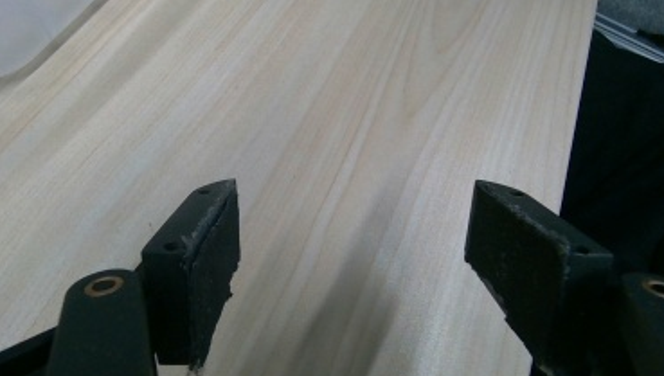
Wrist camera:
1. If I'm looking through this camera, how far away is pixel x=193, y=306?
About 6.4 cm
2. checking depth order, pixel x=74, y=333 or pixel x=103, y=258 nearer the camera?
Pixel x=74, y=333
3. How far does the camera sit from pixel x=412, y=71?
About 17.0 cm
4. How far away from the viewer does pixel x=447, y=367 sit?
About 12.5 cm
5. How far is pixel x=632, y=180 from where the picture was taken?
About 26.1 cm
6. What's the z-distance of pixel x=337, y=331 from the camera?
About 12.3 cm
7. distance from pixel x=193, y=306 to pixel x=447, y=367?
About 9.3 cm
